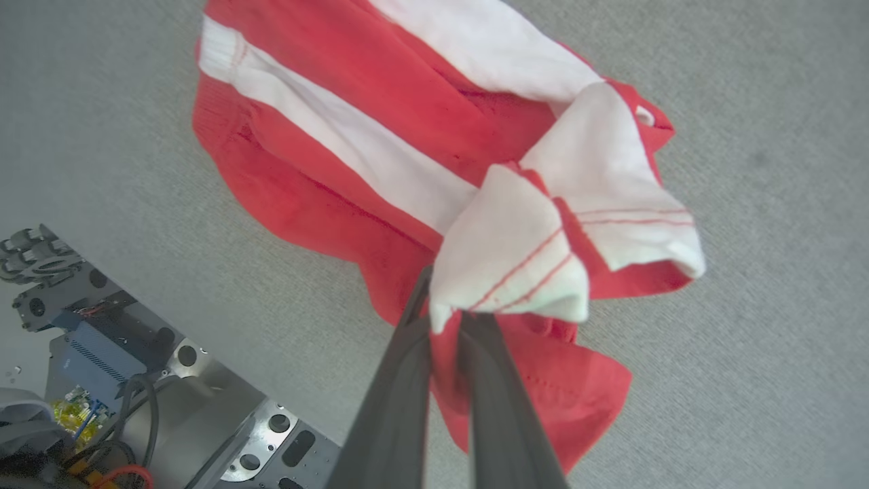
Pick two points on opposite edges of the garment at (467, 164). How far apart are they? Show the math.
Actual span ≈ 12.9 cm
Endpoints: (357, 263), (583, 61)
Apparent span = √((583 - 357)² + (263 - 61)²) = 303 px
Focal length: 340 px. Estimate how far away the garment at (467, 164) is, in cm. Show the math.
Depth = focal length · actual span / apparent span = 340 · 12.9 / 303 = 14.5 cm
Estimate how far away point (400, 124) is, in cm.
13.0
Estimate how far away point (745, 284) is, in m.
0.169
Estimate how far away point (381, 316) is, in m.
0.169
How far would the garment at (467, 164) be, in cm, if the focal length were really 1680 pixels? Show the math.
Depth = focal length · actual span / apparent span = 1680 · 12.9 / 303 = 71.5 cm
